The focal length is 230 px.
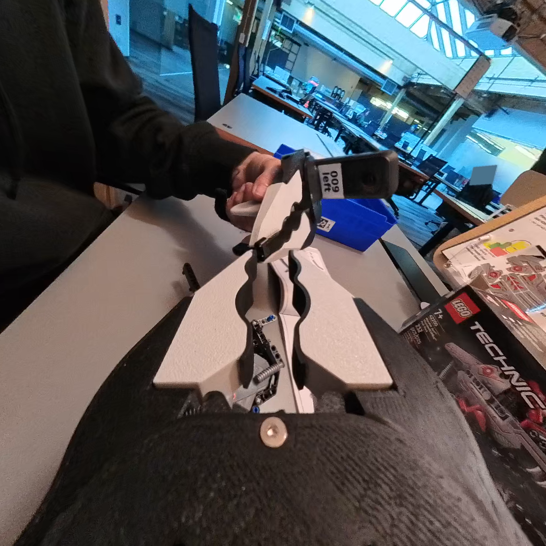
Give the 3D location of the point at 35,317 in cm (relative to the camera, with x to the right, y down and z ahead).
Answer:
(-20.3, 3.8, 19.6)

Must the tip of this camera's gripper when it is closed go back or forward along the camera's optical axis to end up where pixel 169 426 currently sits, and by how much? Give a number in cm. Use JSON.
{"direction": "back", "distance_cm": 10.2}

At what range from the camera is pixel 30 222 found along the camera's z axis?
0.204 metres

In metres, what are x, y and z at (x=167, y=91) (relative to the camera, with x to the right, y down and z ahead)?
(-1.583, -2.727, 3.452)

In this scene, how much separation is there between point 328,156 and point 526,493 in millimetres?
1265

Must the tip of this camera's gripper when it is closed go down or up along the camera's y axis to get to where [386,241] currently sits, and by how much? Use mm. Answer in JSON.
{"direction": "up", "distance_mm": 82}

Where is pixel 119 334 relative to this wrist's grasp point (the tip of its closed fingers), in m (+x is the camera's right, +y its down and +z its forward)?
(-0.143, 0.072, 0.061)

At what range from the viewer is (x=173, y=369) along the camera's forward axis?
0.217 feet

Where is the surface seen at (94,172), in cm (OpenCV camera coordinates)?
(-22.3, -12.6, 28.7)

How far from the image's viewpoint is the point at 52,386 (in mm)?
171

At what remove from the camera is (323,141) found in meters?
1.508

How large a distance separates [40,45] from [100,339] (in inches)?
9.93

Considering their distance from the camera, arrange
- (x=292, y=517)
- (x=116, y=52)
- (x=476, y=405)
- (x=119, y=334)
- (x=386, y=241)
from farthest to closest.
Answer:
(x=386, y=241) → (x=116, y=52) → (x=476, y=405) → (x=119, y=334) → (x=292, y=517)

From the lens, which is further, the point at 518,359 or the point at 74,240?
the point at 74,240

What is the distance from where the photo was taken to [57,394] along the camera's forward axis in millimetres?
168

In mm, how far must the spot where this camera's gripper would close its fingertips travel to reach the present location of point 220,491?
124

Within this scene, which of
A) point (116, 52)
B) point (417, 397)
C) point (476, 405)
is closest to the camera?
point (417, 397)

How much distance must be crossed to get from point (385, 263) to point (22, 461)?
0.637 meters

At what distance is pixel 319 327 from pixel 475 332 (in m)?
0.280

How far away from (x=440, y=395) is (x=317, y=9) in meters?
7.167

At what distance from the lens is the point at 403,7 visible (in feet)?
14.812

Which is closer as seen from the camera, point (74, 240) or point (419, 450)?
point (419, 450)

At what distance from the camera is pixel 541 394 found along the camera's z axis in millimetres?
198

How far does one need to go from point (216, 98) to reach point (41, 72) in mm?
1331

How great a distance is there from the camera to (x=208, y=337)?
7.6cm

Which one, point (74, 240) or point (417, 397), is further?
point (74, 240)

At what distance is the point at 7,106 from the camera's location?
0.180 meters
